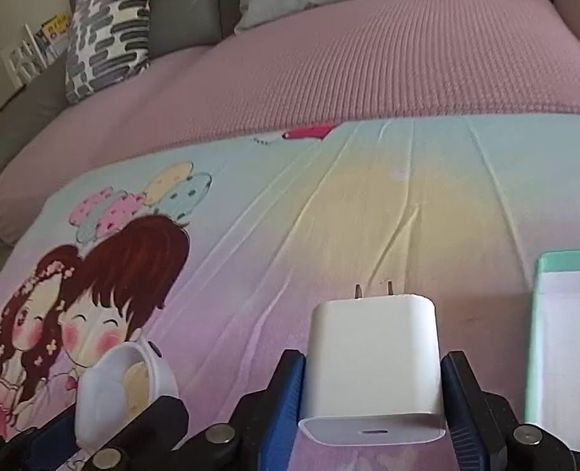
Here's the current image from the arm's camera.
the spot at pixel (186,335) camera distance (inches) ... 9.3
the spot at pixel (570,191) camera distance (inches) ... 7.4
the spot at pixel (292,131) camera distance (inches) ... 14.4
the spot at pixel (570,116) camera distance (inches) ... 9.3
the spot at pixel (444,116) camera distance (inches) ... 11.6
